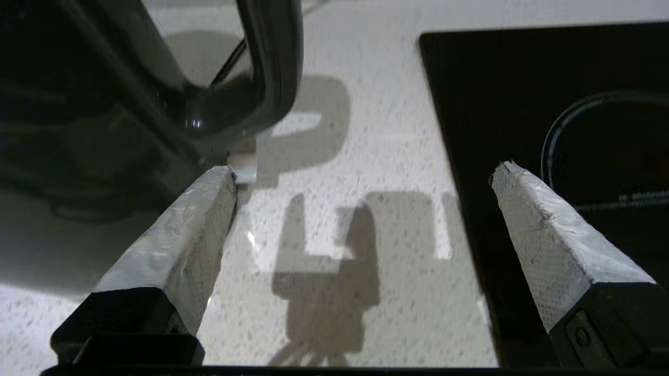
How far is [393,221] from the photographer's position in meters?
0.24

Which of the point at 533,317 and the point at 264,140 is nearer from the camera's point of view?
the point at 533,317

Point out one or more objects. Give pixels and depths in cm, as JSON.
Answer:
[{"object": "kettle handle", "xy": [274, 63], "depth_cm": 12.1}]

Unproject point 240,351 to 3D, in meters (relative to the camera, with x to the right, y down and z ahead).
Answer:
(-0.057, 0.096, 0.206)

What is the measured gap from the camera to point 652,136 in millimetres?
275

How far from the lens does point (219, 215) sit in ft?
0.37

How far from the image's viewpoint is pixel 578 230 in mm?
90

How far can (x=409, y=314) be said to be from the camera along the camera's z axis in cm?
21.9

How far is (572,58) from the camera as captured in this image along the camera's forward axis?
1.004ft

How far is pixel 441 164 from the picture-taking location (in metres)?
0.26

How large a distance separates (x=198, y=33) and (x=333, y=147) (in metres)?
0.17

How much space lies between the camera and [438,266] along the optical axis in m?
0.23

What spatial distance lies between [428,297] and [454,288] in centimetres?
1.9

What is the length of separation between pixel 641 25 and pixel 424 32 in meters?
0.22

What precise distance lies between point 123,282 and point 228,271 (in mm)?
153

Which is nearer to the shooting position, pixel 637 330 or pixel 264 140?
pixel 637 330

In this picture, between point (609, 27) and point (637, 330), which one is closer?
point (637, 330)

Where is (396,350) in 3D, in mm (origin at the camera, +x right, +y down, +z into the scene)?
(39, 96, 210)
